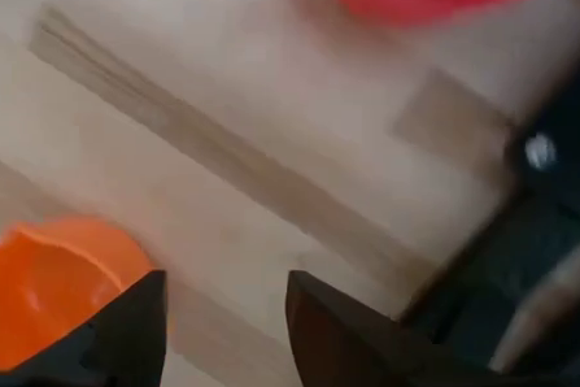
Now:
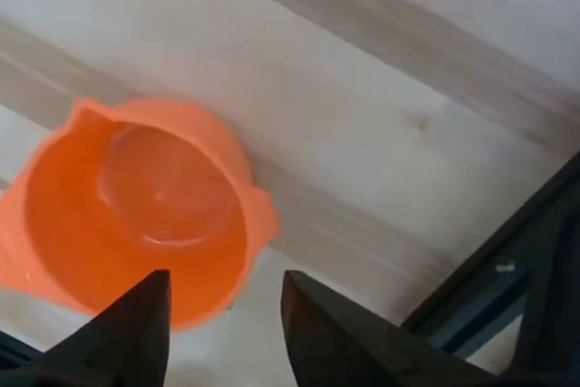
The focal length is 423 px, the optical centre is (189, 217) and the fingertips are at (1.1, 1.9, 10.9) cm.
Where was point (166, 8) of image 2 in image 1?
[100, 147]
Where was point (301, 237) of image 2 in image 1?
[202, 346]
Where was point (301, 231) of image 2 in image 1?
[202, 340]
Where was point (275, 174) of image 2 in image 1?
[180, 288]
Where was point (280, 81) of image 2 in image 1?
[185, 212]
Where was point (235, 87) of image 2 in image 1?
[149, 213]
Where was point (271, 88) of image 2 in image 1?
[178, 217]
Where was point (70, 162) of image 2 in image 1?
[2, 266]
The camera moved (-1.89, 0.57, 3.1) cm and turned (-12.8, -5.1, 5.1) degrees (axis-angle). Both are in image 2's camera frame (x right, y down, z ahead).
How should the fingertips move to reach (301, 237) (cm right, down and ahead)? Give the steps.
Match in image 1: (202, 346)
Lens distortion: small
Corrected for the turn = (202, 346) rotated by (12.8, 5.1, -5.1) degrees = (246, 245)
Shift in x = 246 - 301 = -55 px
Pixels from centre = 246 - 189 = 57 px
Depth = (focal length * move right - pixels from centre * move ahead) / shift = (423 * (-1.89) - 57 * 3.1) / (-55) = (-799.47 - 176.7) / (-55) = -976.17 / (-55) = 17.7 cm
Right of the camera = (x - centre x) * depth / focal length = (301 - 189) * 17.7 / 423 = 4.7 cm
Down from the camera = (y - centre y) * depth / focal length = (237 - 217) * 17.7 / 423 = 0.8 cm
Offset = (right, down, depth) - fingertips = (4.7, 0.8, 17.7) - (1.1, 1.9, 10.9) = (3.6, -1.1, 6.8) cm
Between the fingers? no
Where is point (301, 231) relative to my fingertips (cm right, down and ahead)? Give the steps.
Match in image 1: (202, 340)
Lens distortion: small
Corrected for the turn = (202, 340) rotated by (12.8, 5.1, -5.1) degrees = (245, 240)
Shift in x = 245 - 301 = -56 px
Pixels from centre = 245 - 189 = 56 px
Depth = (focal length * move right - pixels from centre * move ahead) / shift = (423 * (-1.89) - 56 * 3.1) / (-56) = (-799.47 - 173.6) / (-56) = -973.07 / (-56) = 17.4 cm
Right of the camera = (x - centre x) * depth / focal length = (301 - 189) * 17.4 / 423 = 4.6 cm
Down from the camera = (y - centre y) * depth / focal length = (231 - 217) * 17.4 / 423 = 0.6 cm
Offset = (right, down, depth) - fingertips = (4.6, 0.6, 17.4) - (1.1, 1.9, 10.9) = (3.5, -1.3, 6.5) cm
Between the fingers? no
